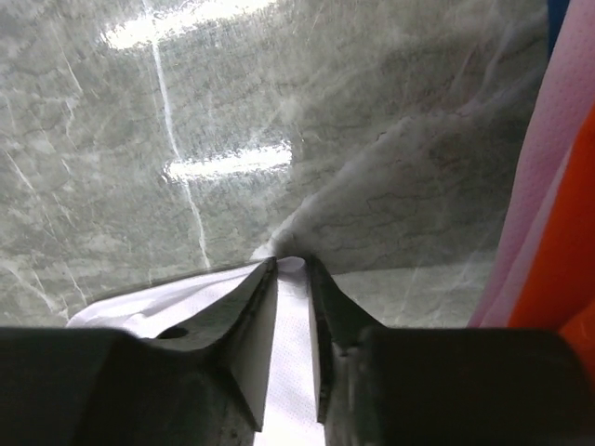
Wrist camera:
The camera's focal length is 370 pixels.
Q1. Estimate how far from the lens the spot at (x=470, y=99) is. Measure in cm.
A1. The spot at (x=470, y=99) sits about 10.2 cm away.

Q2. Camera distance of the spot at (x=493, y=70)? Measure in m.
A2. I'd say 0.097 m.

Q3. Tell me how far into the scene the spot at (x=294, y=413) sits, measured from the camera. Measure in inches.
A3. Looks like 8.2 in.

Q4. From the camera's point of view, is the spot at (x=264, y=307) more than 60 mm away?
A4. Yes.

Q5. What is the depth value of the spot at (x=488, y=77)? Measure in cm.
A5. The depth is 9.8 cm.

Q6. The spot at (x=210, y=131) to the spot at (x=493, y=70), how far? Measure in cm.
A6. Somewhere around 8.7 cm.

